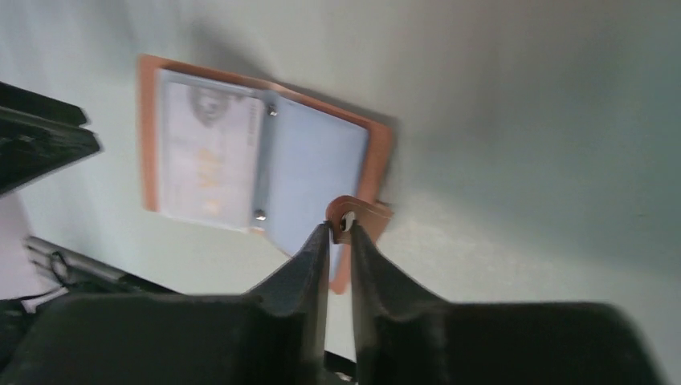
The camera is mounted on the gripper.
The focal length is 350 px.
Can you estimate how far the spot at (437,67) is from the spot at (578,115)?
[a] 3.8 cm [b] 5.7 cm [c] 1.6 cm [d] 2.5 cm
-> b
Let me check the distance from the spot at (184,117) to the spot at (279,212).
[a] 5.2 cm [b] 8.4 cm
-> b
Can you tell me whether the spot at (310,242) or the spot at (279,212) is closer to the camera?
[a] the spot at (279,212) [b] the spot at (310,242)
-> b
